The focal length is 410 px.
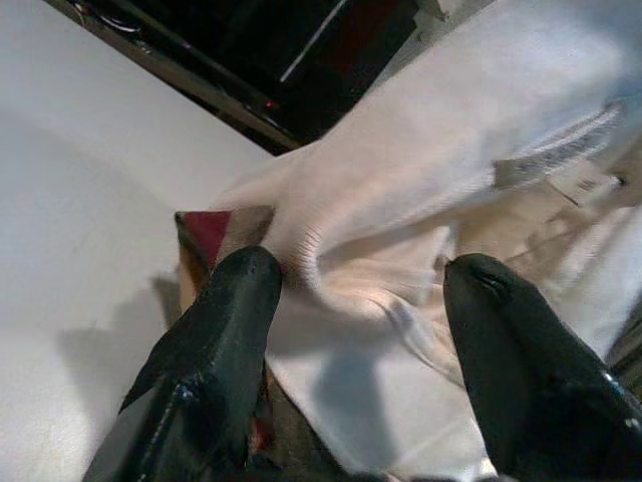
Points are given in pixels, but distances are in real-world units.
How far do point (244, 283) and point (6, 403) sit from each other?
3.46 inches

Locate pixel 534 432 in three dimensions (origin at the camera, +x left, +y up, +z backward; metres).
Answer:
(-0.034, -0.030, -0.066)

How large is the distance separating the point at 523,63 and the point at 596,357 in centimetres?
8.4

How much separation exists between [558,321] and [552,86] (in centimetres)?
7.3

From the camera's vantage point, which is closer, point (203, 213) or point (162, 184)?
point (203, 213)

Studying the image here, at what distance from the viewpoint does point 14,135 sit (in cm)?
22.9

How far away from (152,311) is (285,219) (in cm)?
11.3

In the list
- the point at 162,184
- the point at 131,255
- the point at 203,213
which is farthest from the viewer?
the point at 162,184

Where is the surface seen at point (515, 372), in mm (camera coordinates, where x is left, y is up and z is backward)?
(-32, -22, -69)

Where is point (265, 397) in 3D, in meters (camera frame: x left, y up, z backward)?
(0.020, -0.050, -0.134)

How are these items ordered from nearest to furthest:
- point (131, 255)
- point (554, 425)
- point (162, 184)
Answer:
point (554, 425) < point (131, 255) < point (162, 184)

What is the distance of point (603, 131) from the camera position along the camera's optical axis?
0.125 metres

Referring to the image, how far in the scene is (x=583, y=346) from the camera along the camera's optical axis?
6.7 cm

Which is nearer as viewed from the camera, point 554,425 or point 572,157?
point 554,425

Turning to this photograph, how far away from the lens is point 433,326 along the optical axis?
132 mm

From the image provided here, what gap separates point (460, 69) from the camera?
0.112 metres

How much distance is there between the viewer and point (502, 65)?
11.2 centimetres

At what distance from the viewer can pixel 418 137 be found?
0.108m

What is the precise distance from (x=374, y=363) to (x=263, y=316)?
0.187 ft

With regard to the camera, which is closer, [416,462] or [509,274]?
[509,274]

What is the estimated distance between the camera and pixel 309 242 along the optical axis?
3.96 inches

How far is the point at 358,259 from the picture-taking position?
11.6 centimetres

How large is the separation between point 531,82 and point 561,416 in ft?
0.291
